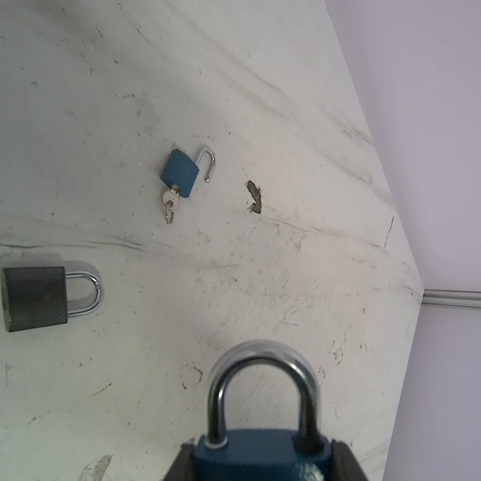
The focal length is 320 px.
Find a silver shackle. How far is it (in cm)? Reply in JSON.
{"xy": [250, 353], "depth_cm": 8.7}
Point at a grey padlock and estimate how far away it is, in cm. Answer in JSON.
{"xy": [33, 288], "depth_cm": 17.5}
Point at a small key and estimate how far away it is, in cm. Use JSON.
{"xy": [170, 198], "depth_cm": 24.5}
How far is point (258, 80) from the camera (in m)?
0.320
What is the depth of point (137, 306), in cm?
23.4
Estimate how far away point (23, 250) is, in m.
0.181
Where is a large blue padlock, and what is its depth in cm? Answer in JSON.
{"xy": [262, 471], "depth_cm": 8.0}
